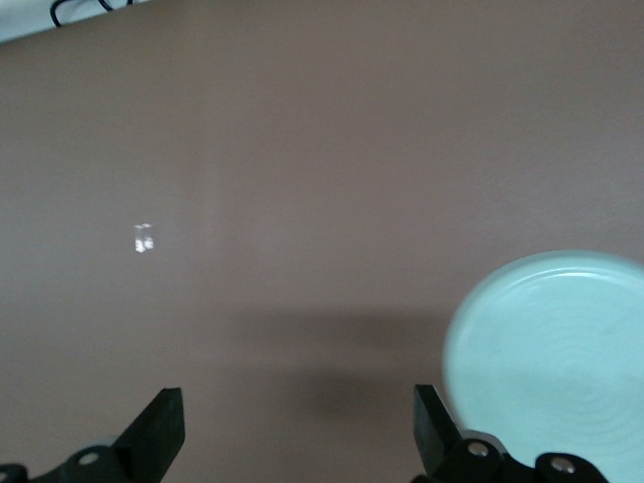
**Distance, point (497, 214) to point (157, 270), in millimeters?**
341

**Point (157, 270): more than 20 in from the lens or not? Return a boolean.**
false

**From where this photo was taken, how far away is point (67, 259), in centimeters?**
46.8

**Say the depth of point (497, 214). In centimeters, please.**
30.8

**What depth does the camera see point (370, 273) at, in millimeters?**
340

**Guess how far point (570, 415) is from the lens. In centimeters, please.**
27.2

